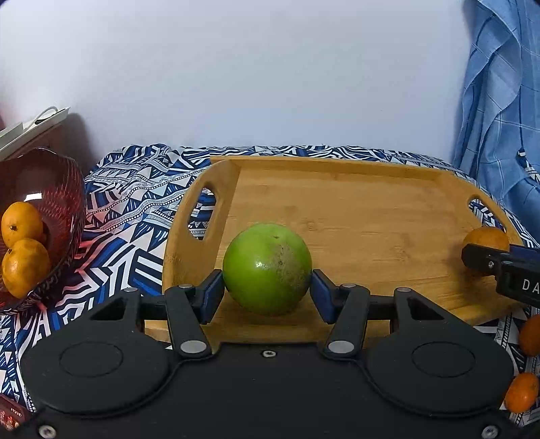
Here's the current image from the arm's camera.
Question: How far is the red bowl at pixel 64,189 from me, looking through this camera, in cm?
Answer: Along the camera's viewing axis, the red bowl at pixel 64,189 is 22.3 centimeters out.

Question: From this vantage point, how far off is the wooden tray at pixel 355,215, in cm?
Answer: From the viewpoint of this photo, the wooden tray at pixel 355,215 is 25.5 centimeters away.

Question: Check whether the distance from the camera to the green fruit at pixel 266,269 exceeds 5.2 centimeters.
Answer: yes

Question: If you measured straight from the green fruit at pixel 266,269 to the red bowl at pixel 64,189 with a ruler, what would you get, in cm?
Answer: A string stretched from the green fruit at pixel 266,269 to the red bowl at pixel 64,189 would measure 26.4 centimeters.

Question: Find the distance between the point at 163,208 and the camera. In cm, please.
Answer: Looking through the camera, the point at 163,208 is about 28.1 centimeters away.

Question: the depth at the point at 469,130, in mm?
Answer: The depth of the point at 469,130 is 466 millimeters.

